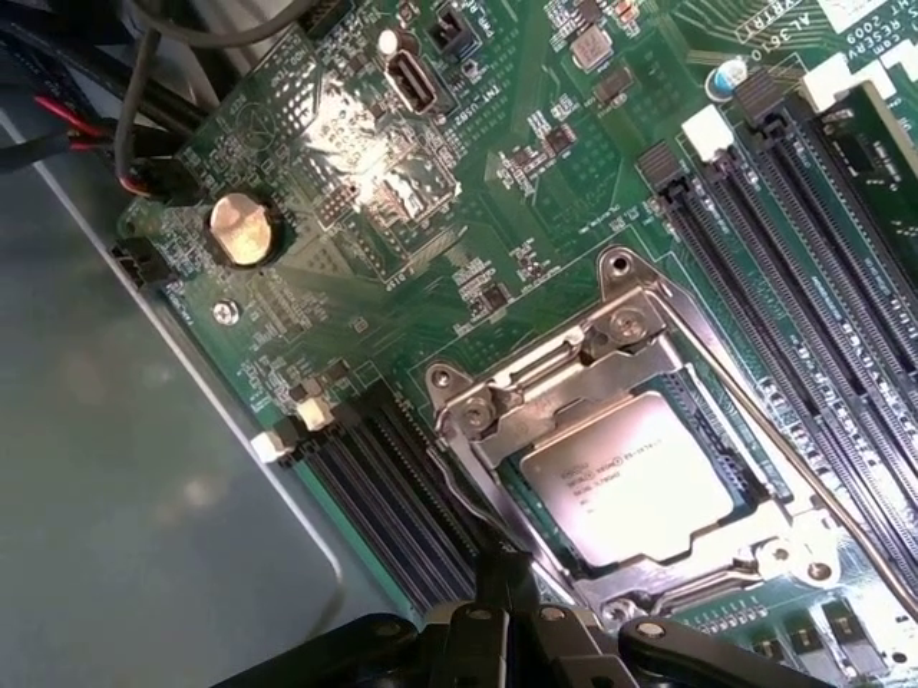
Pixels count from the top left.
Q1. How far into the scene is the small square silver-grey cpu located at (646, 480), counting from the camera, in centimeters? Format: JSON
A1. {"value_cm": 14.4}

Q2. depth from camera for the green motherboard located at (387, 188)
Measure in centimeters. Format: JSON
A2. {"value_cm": 14.9}

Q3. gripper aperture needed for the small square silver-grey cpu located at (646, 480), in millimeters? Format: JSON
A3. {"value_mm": 43}

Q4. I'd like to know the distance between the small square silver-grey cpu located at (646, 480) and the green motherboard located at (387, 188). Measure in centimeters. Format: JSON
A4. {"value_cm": 10.1}

